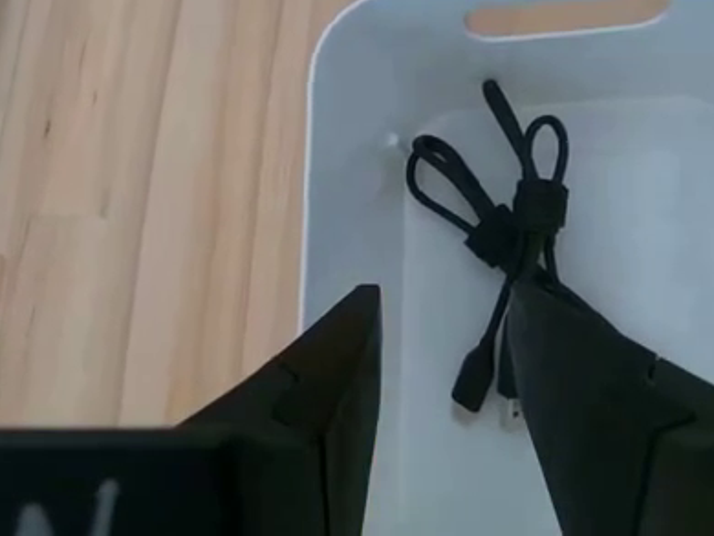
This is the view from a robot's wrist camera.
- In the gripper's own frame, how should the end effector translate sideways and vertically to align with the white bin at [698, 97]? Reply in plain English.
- Aligning the claw with the white bin at [698, 97] in the gripper's own frame takes 9.7 cm right and 2.2 cm up.
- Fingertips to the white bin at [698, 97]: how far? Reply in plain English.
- The fingertips are 15.2 cm from the white bin at [698, 97].
